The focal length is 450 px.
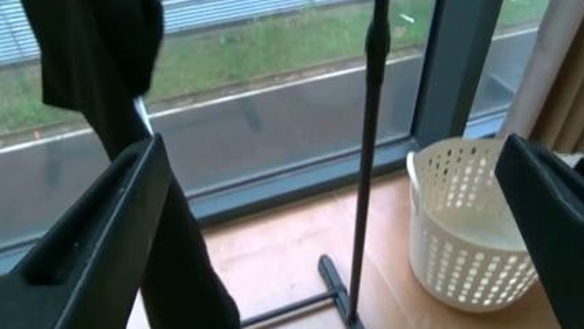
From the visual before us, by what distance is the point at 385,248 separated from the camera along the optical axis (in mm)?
1187

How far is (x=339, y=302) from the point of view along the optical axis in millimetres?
1093

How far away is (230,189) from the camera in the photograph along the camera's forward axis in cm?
131.3

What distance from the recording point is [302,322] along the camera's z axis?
42.55 inches

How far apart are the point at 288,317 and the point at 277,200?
35.5cm

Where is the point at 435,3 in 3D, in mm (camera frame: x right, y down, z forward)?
(360, -404, 1108)

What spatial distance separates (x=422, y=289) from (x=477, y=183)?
310 millimetres

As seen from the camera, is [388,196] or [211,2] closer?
[211,2]

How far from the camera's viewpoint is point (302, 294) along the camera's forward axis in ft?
3.690

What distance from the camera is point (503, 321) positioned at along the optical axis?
1047 mm

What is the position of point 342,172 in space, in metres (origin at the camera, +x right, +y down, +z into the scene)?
(0.154, 0.023, 1.354)

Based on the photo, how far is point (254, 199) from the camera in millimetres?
1293

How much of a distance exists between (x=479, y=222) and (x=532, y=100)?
33.3cm

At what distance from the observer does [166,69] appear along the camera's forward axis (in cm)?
102.0

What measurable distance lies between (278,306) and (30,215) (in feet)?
2.276

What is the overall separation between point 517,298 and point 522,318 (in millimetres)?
52

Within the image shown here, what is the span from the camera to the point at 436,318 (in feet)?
3.492

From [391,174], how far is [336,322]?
0.513 meters

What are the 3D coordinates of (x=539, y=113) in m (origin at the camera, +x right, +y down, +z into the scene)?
(0.610, -0.127, 1.074)
